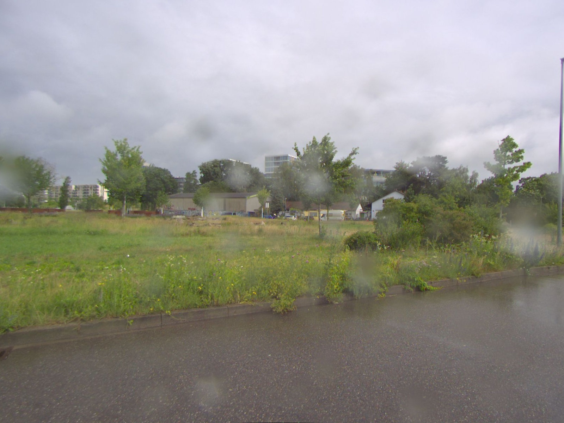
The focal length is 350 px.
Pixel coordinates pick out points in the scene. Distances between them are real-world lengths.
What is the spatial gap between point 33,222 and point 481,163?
75.5ft

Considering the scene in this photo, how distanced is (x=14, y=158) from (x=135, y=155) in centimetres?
2616

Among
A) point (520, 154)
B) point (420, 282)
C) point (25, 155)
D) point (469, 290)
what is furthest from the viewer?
point (25, 155)

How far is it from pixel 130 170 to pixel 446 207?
24118mm

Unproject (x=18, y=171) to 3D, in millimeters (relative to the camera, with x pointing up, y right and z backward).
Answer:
(4803, -33060, -43495)

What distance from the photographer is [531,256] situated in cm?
1112

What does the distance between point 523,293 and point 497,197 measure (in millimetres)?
8643

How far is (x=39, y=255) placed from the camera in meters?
8.57

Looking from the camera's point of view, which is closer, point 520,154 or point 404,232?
point 404,232

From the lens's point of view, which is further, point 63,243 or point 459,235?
point 459,235

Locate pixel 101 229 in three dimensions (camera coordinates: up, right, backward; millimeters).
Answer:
(-854, -8923, -17113)

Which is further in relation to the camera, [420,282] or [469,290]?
[469,290]

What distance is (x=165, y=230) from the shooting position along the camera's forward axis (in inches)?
725

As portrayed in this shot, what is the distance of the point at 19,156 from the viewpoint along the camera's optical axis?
44.2m

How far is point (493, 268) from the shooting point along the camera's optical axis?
32.0 ft

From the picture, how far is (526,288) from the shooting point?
34.3 ft

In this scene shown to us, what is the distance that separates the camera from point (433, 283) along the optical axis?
8313 mm

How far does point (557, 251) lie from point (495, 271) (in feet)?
18.8

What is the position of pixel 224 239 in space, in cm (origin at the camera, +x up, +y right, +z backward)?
(-119, -255, -1527)

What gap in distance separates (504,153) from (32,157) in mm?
52472

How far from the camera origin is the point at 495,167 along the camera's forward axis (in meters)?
17.6

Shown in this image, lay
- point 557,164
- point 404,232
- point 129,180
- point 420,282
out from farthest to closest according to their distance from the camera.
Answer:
1. point 129,180
2. point 557,164
3. point 404,232
4. point 420,282

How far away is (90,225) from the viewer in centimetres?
1717
